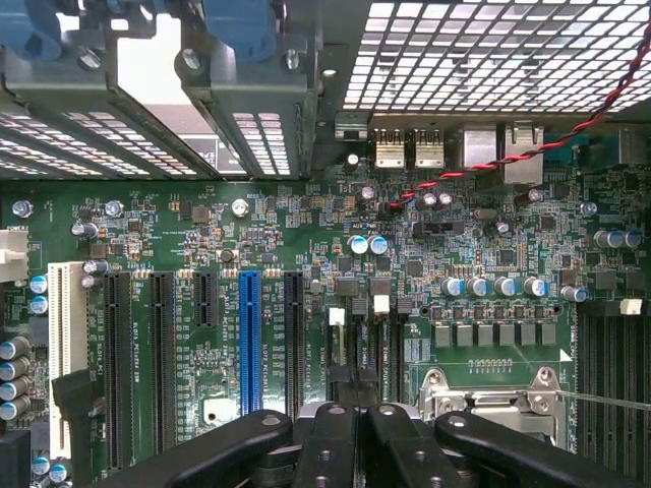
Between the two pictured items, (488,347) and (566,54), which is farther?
(488,347)

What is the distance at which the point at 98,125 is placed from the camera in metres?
0.10

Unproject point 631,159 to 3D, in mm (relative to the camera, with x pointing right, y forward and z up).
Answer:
(134, 173, 39)

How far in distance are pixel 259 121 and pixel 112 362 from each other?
14.0 cm

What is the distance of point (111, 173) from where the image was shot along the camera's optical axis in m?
0.17

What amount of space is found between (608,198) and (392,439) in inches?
7.06

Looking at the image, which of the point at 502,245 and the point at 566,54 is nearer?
the point at 566,54

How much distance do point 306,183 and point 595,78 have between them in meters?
0.12

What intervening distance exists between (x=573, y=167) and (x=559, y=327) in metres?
0.08

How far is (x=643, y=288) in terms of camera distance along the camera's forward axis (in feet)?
0.64

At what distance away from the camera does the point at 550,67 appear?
11.8 cm

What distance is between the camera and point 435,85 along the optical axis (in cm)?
13.2

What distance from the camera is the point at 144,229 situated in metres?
0.19

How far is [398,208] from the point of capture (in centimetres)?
17.4

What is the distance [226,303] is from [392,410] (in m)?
0.10

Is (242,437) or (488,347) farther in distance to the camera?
(488,347)

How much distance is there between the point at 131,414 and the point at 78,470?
3.0 cm

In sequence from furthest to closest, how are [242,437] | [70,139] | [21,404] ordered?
1. [21,404]
2. [70,139]
3. [242,437]

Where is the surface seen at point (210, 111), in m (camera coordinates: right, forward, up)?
(-0.027, 0.094, 0.033)

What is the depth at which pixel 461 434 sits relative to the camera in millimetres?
95

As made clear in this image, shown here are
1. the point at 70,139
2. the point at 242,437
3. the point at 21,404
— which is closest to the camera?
the point at 242,437

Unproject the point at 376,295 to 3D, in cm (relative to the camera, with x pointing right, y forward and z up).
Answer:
(2.3, 17.4, -2.0)

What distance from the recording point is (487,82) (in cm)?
12.9
